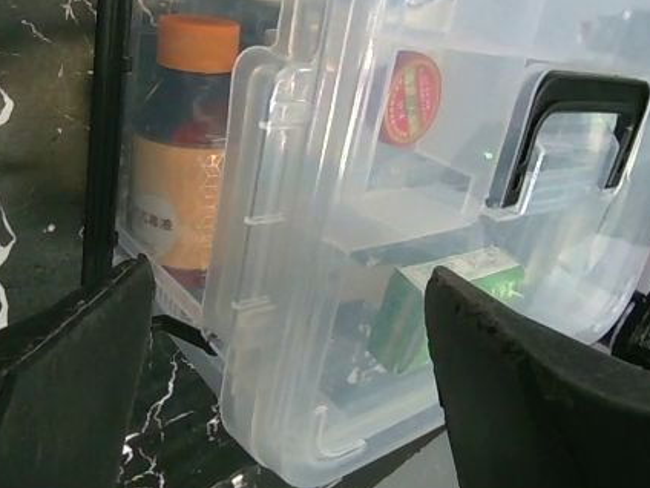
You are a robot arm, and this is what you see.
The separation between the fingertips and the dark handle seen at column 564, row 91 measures 94 mm.
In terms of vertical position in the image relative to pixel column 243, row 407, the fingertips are further up.
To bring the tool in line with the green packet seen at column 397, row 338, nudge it right.
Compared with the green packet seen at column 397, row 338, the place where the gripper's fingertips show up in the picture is higher.
